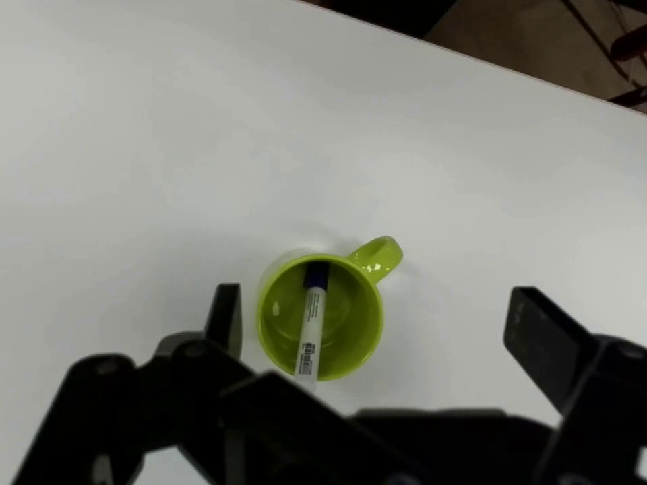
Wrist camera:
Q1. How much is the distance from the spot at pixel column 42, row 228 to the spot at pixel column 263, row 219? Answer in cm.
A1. Approximately 18.3 cm.

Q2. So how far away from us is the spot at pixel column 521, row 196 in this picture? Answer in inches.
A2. Approximately 17.5 in.

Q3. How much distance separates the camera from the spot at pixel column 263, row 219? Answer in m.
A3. Approximately 0.416 m.

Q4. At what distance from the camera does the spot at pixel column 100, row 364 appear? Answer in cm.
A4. Approximately 10.2 cm.

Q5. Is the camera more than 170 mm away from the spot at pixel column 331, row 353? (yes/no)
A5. Yes.

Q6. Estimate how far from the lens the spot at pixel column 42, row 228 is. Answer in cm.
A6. Approximately 39.1 cm.

